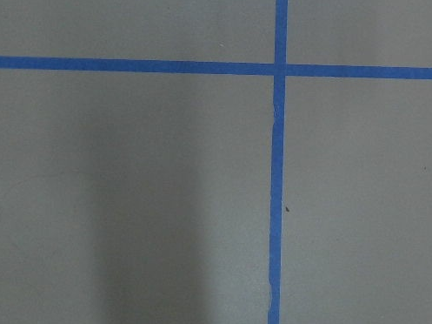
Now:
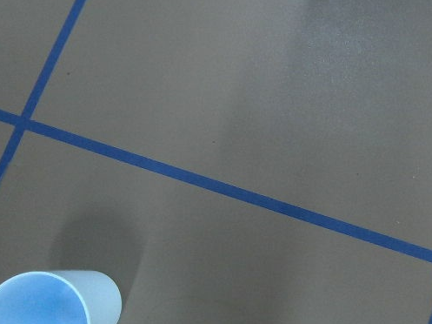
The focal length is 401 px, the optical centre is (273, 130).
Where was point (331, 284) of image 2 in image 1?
[171, 123]
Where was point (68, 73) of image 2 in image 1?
out of view
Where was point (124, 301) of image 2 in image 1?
out of view
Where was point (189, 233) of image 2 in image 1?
[13, 117]
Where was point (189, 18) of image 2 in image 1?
out of view
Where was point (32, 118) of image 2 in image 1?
out of view
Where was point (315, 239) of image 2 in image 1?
[143, 85]
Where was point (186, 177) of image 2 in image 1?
out of view
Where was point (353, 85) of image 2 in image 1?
out of view
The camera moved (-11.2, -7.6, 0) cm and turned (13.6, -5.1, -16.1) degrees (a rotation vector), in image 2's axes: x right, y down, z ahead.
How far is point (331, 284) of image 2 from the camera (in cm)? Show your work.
Same point in image 1: (171, 123)
Lens distortion: small
With the camera's turn undone = (171, 123) rotated by (-13.6, 5.1, 16.1) degrees = (199, 194)
Shift in x = 199 - 331 = -132 px
Pixels from centre = 199 - 273 = -74 px
Depth = (focal length * move right - pixels from centre * move ahead) / shift = (401 * (-11.2) - (-74) * 0) / (-132) = (-4491.2 - 0) / (-132) = -4491.2 / (-132) = 34.0 cm
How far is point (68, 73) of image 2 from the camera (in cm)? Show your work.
Same point in image 1: out of view, so can't triangulate
Estimated depth ≈ 37.9 cm
